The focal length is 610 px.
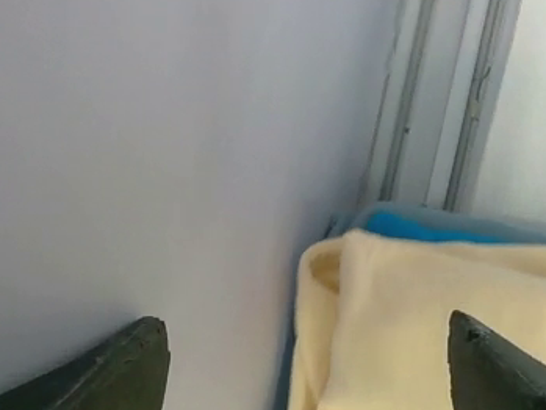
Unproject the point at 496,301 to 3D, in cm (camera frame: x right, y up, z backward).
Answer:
(8.5, -3.6, -22.5)

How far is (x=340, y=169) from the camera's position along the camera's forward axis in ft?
1.04

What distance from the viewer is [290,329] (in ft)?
0.96

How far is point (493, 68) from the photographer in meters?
0.31

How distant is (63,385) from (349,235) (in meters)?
0.17

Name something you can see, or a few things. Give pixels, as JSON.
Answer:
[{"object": "enclosure wall", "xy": [27, 111]}]

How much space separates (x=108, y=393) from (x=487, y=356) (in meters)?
0.07

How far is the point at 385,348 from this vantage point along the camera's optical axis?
0.799 feet

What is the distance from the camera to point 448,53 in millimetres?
334

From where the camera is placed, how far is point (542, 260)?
0.802ft

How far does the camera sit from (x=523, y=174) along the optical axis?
29.8cm

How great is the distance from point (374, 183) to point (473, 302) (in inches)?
5.68

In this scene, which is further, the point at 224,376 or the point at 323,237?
the point at 323,237

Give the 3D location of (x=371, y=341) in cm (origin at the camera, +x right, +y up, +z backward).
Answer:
(4.0, -5.6, -24.6)

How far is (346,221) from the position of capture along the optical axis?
0.31m

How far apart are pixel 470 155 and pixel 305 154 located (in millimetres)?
105

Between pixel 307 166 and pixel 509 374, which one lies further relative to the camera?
pixel 307 166

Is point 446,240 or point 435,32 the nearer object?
point 446,240
